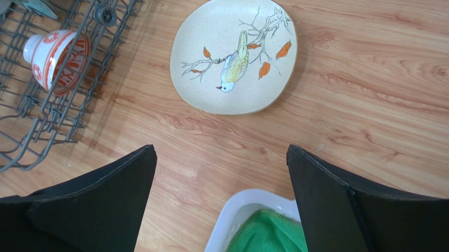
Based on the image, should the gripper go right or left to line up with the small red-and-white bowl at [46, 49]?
left

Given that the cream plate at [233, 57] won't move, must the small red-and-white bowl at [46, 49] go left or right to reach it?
right

